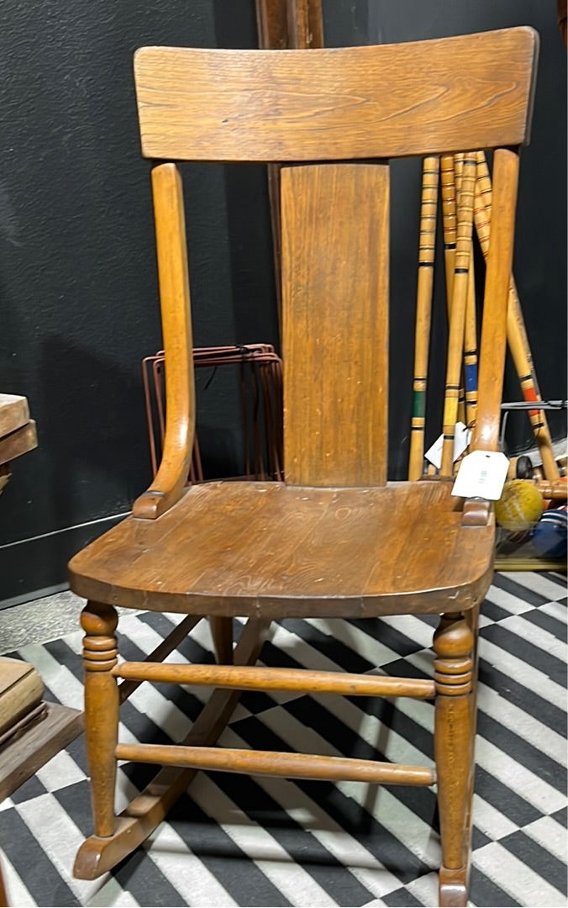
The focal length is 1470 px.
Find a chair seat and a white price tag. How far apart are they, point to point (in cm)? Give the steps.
Chair seat: pixel (295, 554), depth ≈ 147.5 cm
White price tag: pixel (481, 476), depth ≈ 153.0 cm
Gap in the image plane ≈ 20.8 cm
Depth gap = 153.0 − 147.5 = 5.5 cm
Total distance = √(gap in the image plane² + depth gap²) = √(20.8² + 5.5²) = 21.5 cm
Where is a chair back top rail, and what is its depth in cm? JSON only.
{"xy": [336, 100], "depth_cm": 163.0}
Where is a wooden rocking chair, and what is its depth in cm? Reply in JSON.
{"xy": [325, 397], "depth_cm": 166.3}
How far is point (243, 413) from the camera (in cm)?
226.0
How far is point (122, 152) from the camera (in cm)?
207.1
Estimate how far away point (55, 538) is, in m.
2.145
